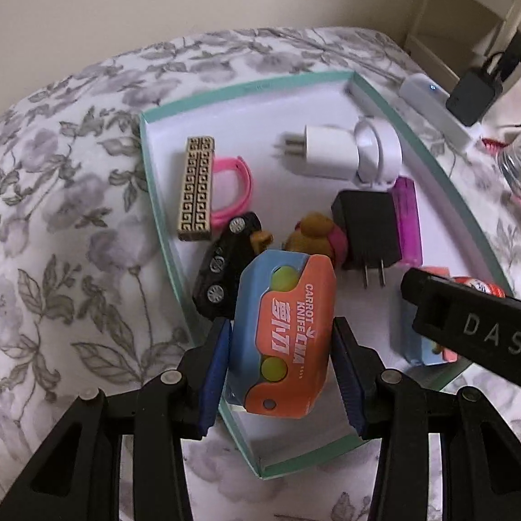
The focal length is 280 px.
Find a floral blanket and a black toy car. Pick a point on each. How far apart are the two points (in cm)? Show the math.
Floral blanket: pixel (45, 294), depth: about 17.1 cm
Black toy car: pixel (242, 239), depth: about 16.4 cm
Offset in the image plane: about 17.7 cm
Depth offset = 17.1 - 16.4 = 0.7 cm
Total distance = sqrt(offset in the image plane^2 + depth offset^2) = sqrt(17.7^2 + 0.7^2) = 17.7 cm
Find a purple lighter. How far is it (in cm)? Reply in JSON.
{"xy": [403, 190], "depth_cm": 21.4}
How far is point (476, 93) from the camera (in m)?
0.202
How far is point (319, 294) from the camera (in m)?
0.110
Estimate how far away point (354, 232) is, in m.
0.175
